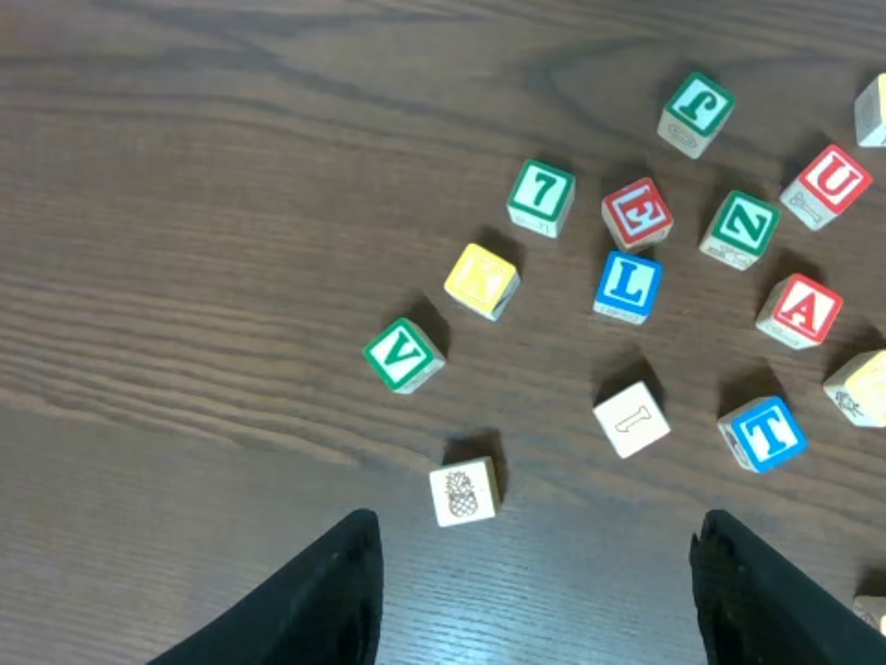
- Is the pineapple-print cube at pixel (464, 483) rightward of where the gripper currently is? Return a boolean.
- False
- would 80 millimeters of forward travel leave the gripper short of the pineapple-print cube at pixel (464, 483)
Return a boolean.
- True
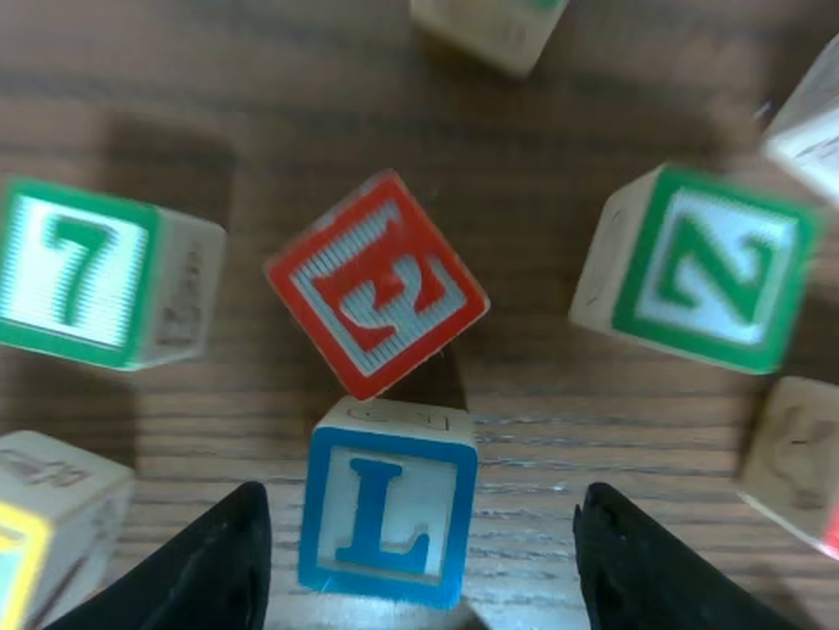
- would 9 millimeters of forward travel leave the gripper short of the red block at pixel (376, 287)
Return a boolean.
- True
